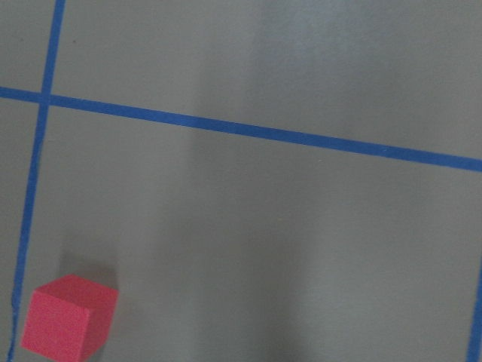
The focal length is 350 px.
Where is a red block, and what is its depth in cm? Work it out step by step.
Position in the image: (71, 309)
Opposite edges: (28, 308), (108, 329)
Apparent size = √((108 - 28)² + (329 - 308)²) = 83 px
True size ≈ 6.9 cm
Distance from the camera = focal length × true size / apparent size = 350 × 6.9 / 83 = 29.1 cm
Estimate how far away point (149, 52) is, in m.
0.317
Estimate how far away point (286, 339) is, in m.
0.304
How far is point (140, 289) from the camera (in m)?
0.319
